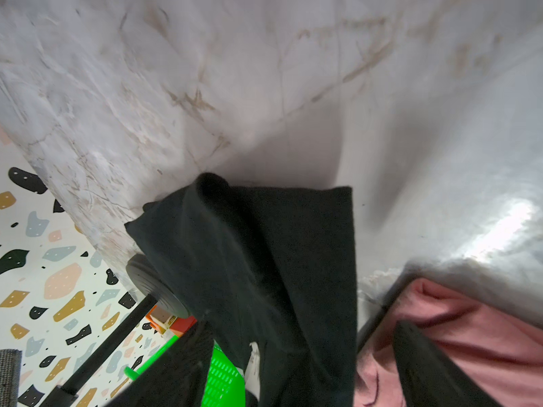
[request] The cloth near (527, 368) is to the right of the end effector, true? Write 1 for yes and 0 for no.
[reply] 1
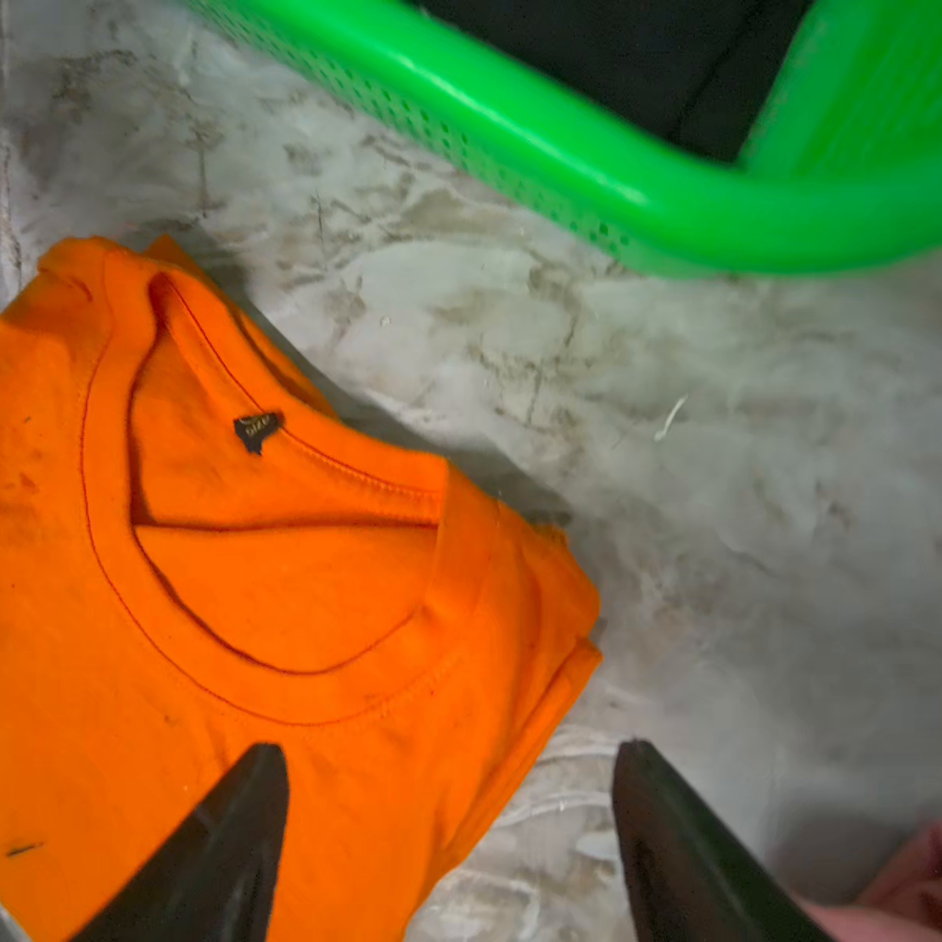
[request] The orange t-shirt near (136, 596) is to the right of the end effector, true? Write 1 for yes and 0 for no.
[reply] 0
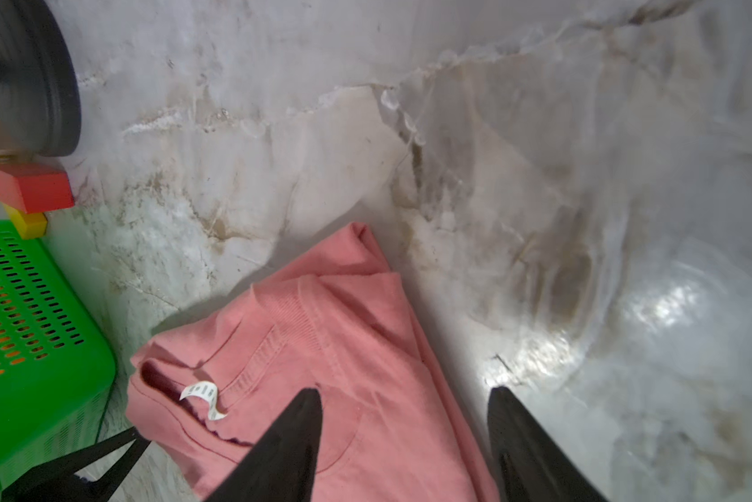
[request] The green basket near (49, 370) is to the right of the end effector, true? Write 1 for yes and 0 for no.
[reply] 0
